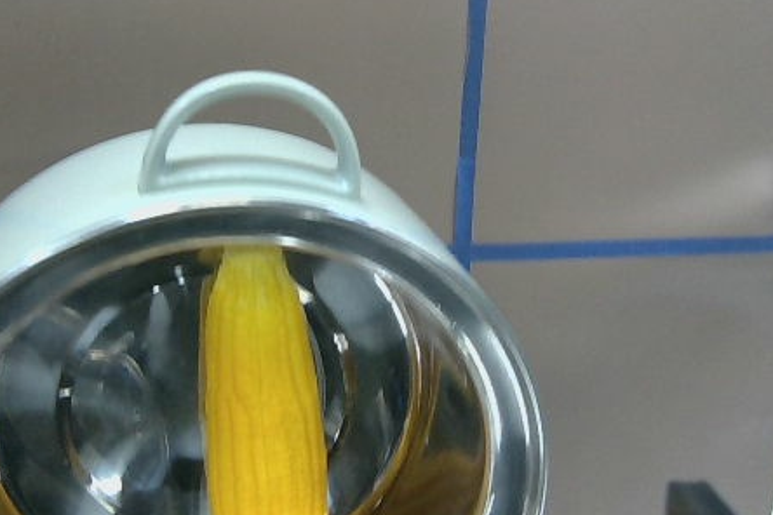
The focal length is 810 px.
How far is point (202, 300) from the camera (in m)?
0.33
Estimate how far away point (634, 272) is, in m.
0.44
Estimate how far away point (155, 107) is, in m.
0.36
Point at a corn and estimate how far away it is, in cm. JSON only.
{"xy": [265, 442], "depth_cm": 31.0}
